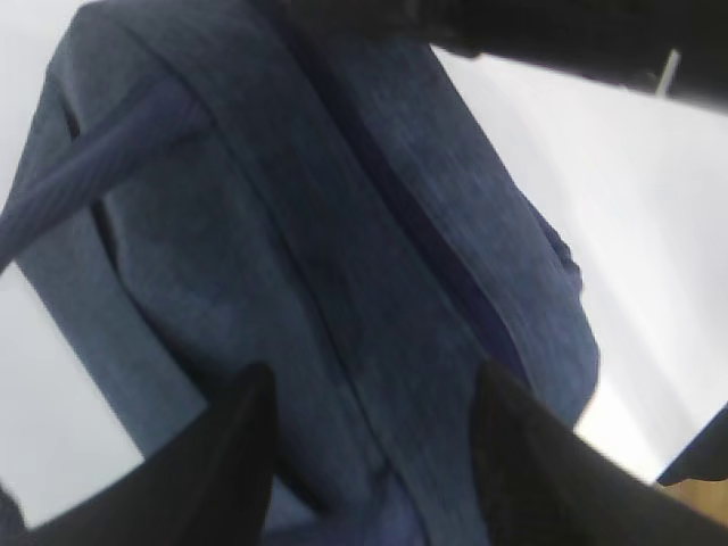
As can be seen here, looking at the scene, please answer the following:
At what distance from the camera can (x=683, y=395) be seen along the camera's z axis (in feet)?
1.565

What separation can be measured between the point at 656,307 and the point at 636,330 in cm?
3.6

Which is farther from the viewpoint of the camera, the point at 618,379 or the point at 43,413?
the point at 618,379

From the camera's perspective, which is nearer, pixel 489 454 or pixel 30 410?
pixel 489 454

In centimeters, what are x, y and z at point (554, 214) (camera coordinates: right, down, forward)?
(15.3, -3.3, 45.1)

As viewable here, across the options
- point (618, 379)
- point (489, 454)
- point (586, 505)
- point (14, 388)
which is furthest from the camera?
point (618, 379)

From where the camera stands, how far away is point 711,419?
0.488m

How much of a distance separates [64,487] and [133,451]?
3.2 cm

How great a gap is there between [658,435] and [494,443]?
42.6 centimetres

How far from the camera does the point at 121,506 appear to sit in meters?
0.068

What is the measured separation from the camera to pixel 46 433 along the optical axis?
262mm

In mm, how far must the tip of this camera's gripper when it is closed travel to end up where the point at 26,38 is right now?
292

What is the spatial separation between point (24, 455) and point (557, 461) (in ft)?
0.856

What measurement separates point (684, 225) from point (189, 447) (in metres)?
0.554

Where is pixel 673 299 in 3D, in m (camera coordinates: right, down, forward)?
(0.273, 0.039, 0.498)

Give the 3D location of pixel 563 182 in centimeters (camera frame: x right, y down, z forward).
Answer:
(16.5, -6.0, 46.3)

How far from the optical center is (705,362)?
502mm

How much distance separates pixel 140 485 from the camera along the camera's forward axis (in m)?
0.073

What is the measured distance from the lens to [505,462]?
0.094 meters

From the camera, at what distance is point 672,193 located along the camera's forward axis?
0.530 m

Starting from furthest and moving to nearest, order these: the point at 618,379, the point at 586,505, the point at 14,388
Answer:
the point at 618,379 → the point at 14,388 → the point at 586,505

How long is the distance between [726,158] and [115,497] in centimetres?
67.2

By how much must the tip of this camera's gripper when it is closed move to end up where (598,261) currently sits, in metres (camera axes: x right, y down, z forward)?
(0.190, -0.030, 0.343)

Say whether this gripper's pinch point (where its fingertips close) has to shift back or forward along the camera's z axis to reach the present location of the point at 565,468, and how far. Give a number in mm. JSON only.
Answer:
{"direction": "back", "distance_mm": 42}

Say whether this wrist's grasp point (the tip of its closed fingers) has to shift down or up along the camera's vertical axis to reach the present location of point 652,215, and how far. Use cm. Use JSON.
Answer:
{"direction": "up", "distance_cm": 7.1}

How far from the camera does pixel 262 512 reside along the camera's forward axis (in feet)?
0.344

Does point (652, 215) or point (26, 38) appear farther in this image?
point (652, 215)
